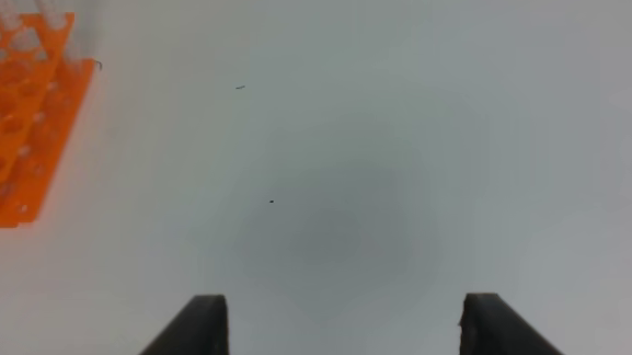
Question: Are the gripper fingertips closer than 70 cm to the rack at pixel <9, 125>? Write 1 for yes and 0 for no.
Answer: 1

